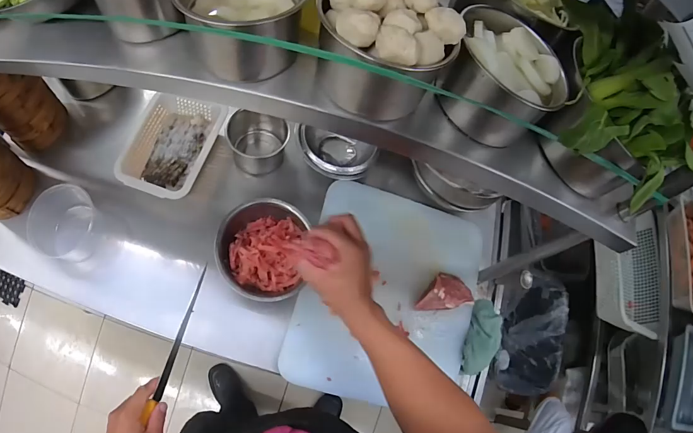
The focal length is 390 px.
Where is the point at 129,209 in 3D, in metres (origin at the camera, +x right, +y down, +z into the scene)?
(-0.431, -0.019, 0.692)

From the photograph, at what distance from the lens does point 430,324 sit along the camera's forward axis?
70.8cm

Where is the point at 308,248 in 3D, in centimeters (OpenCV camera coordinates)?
(-4.9, 4.2, 50.8)

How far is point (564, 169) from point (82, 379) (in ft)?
5.47

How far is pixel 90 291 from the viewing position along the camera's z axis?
622mm

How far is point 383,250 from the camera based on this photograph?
28.68 inches

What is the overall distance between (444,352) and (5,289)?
169.5cm

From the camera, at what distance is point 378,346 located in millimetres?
484

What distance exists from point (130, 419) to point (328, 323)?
1.171ft

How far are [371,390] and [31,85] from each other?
0.88 m

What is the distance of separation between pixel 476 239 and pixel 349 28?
24.17 inches

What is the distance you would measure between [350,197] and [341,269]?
261mm

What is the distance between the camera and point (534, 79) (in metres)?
0.33

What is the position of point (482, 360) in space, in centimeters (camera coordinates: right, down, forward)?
(27.8, 26.3, 68.4)

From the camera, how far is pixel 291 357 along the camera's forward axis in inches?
24.91

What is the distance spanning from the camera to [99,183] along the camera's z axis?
696 mm

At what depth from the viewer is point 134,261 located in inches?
25.51

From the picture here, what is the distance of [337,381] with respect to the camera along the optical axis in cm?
62.9
